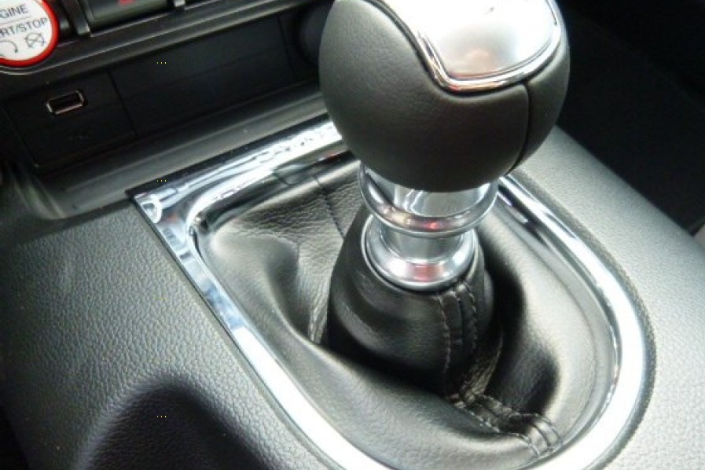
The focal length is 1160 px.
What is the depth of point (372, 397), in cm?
34.2
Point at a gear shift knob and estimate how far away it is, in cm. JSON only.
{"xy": [440, 96], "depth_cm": 27.2}
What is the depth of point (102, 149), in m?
0.386
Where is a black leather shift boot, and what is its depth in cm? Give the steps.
Position in the image: (392, 406)
Endpoints: (202, 236), (572, 426)
Span in the image = sqrt((572 - 202)**2 + (426 - 236)**2) = 416 px
True span ~ 13.1 cm
Distance = focal length * true span / span in the image = 1160 * 13.1 / 416 = 36.5 cm
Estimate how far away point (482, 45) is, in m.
0.271
